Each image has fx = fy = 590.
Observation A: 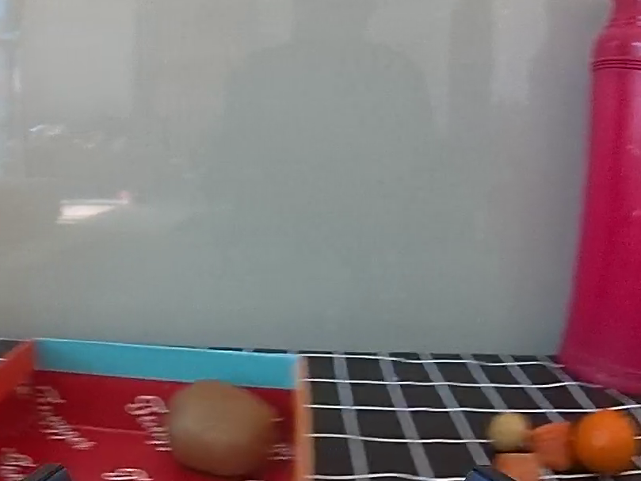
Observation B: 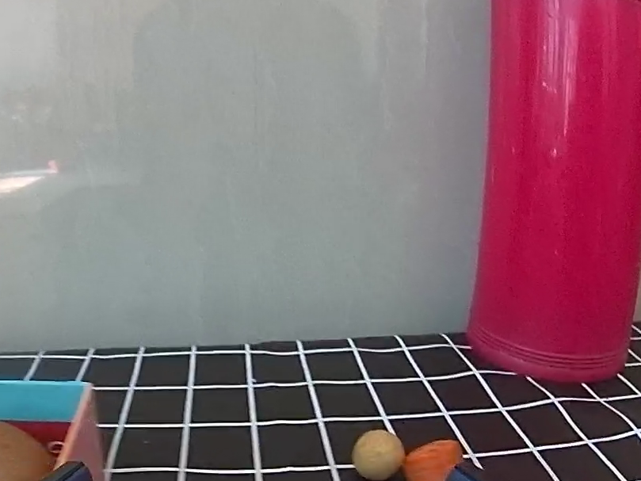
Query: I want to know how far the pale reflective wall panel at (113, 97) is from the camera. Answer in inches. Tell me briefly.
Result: Looks like 16.5 inches.
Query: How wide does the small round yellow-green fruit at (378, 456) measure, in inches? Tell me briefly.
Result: It measures about 1.0 inches.
